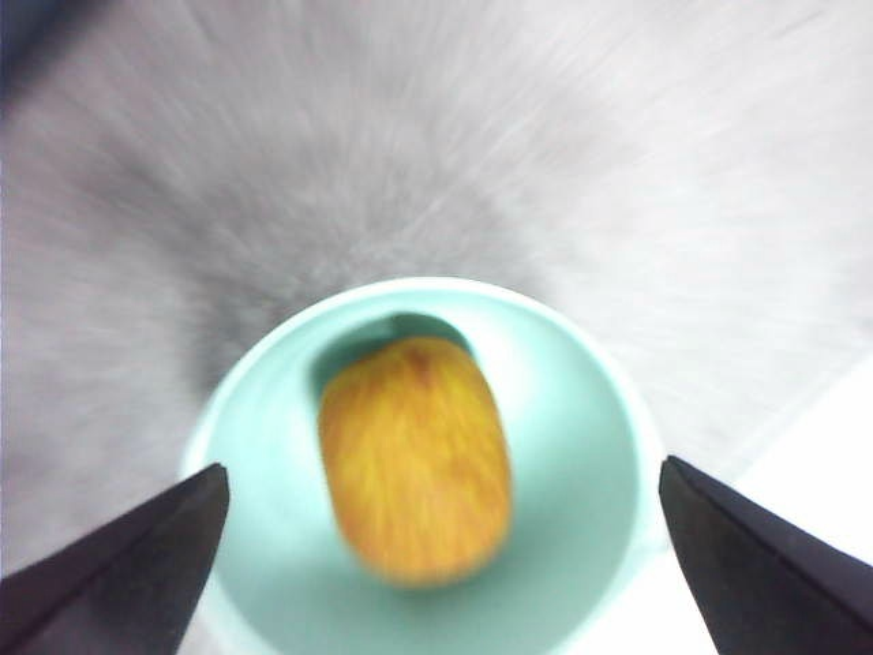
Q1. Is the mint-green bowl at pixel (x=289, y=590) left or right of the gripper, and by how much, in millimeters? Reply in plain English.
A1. The lateral move that lines the hand up with the mint-green bowl at pixel (x=289, y=590) is 47 millimeters left.

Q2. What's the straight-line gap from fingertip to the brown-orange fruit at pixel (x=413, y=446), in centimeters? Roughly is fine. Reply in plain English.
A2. The separation between the fingertips and the brown-orange fruit at pixel (x=413, y=446) measures 4 centimeters.

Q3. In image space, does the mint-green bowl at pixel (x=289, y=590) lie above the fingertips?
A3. No.

